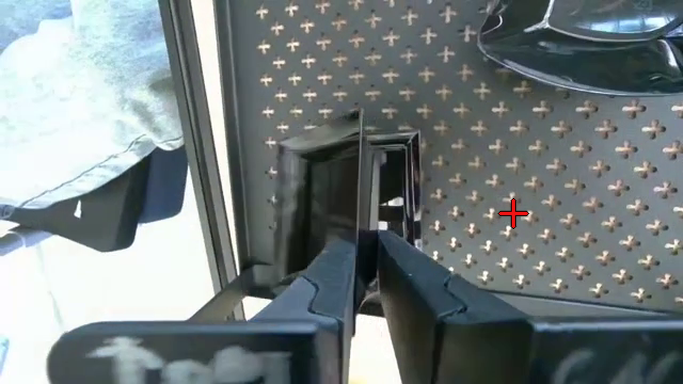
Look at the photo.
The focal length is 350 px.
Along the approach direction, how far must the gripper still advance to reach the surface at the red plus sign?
around 48 millimeters

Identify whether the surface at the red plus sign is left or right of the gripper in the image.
right

